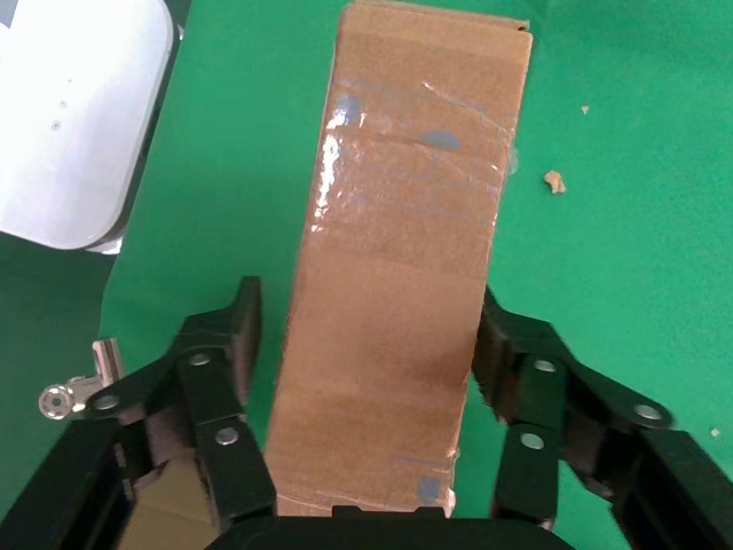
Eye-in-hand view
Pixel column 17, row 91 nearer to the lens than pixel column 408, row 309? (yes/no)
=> no
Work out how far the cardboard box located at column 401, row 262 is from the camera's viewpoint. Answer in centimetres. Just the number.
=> 13.2
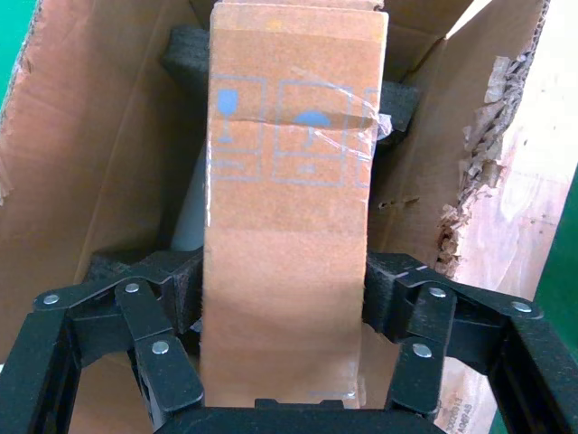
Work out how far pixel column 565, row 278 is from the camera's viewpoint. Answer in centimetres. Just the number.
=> 44.6
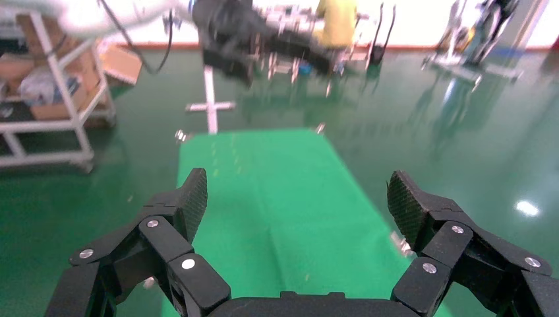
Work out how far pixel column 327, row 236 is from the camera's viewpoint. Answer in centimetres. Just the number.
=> 70.1
